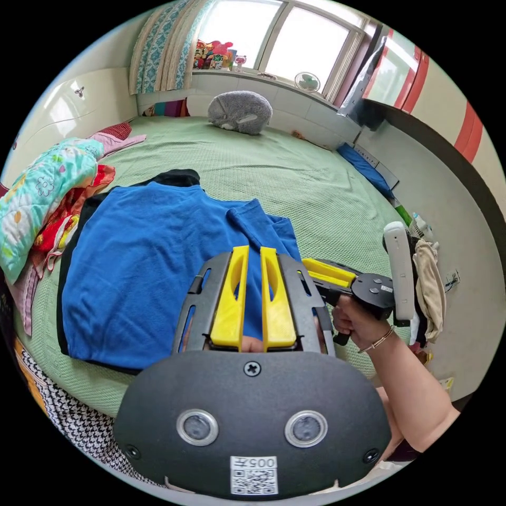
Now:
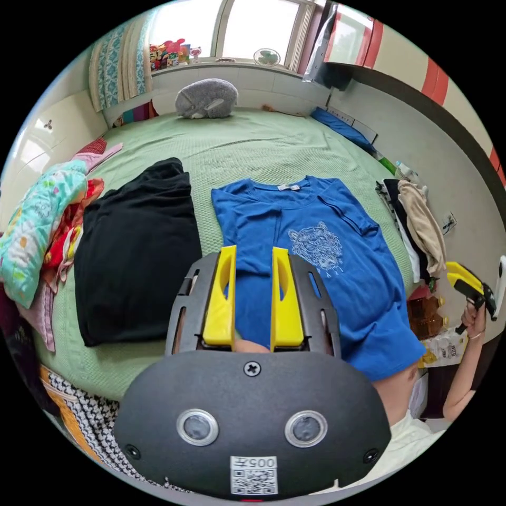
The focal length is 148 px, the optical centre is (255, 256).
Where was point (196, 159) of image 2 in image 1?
[216, 176]
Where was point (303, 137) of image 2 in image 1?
[328, 173]
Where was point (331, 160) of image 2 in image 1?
[353, 204]
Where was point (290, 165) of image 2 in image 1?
[313, 204]
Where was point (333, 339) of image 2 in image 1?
on the gripper
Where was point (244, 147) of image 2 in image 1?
[269, 174]
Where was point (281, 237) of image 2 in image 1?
hidden
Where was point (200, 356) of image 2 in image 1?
on the gripper
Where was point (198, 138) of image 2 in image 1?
[223, 151]
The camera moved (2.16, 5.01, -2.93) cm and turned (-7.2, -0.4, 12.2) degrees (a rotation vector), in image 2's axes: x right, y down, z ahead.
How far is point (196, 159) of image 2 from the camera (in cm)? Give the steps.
Match in image 1: (216, 176)
Lens distortion: too large to triangulate
Depth by eye ≈ 36.7 cm
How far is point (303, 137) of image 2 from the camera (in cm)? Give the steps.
Match in image 1: (328, 173)
Lens distortion: too large to triangulate
Depth by eye ≈ 60.6 cm
